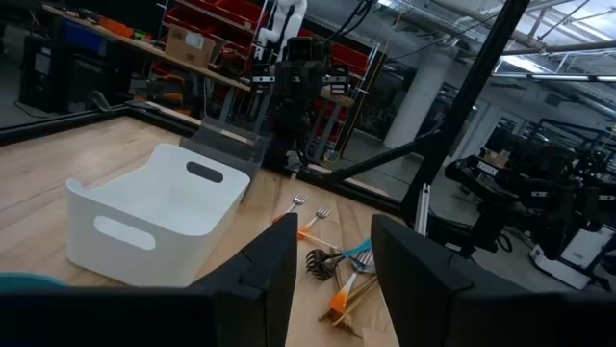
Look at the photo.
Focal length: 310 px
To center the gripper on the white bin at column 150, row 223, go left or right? I'm going with left.
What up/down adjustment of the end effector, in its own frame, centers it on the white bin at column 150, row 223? Shift 7.6 cm down.
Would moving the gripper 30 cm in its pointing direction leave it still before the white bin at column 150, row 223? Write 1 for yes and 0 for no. 0
